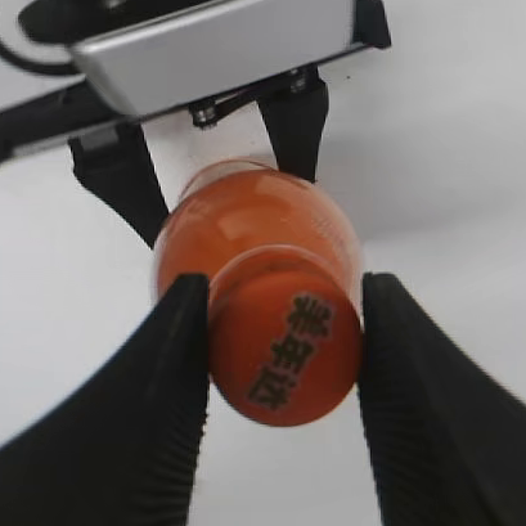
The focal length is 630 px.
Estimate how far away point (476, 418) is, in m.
0.07
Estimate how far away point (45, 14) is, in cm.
14.9
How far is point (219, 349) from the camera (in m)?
0.11
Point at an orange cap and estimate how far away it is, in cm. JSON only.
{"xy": [286, 332], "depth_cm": 10.9}
